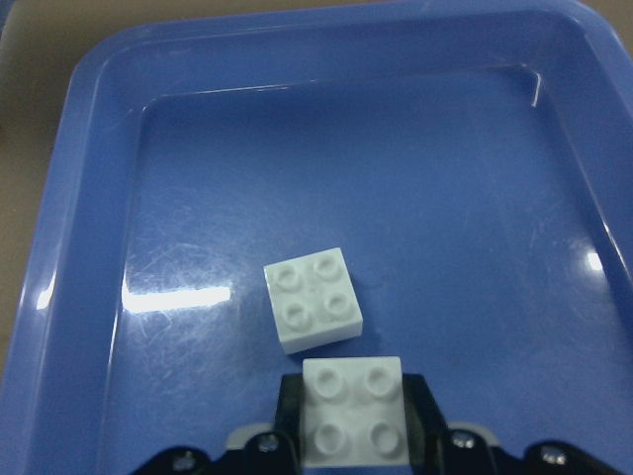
<question>Distance from the spot at pixel x=423, y=425 to the spot at pixel x=481, y=133? (in inches)</question>
<answer>About 6.3 inches.</answer>
<question>Distance from the spot at pixel x=41, y=371 to the spot at pixel x=48, y=437? (in inches)</question>
<answer>About 0.9 inches.</answer>
<question>Distance from the spot at pixel x=186, y=251 to the spot at pixel x=532, y=399? (in inches)</question>
<answer>About 6.1 inches.</answer>
<question>Estimate depth: the spot at pixel x=186, y=251. (in inches)</question>
<answer>Around 8.2 inches.</answer>
<question>The spot at pixel x=48, y=437 or the spot at pixel x=423, y=425: which one is nearer the camera?</question>
<answer>That's the spot at pixel x=423, y=425.</answer>
<question>Which one is deeper in the image, the spot at pixel x=41, y=371 or the spot at pixel x=481, y=133?</question>
<answer>The spot at pixel x=481, y=133 is further away.</answer>
<question>Estimate depth: the spot at pixel x=133, y=318. (in inches)</question>
<answer>7.7 inches from the camera.</answer>
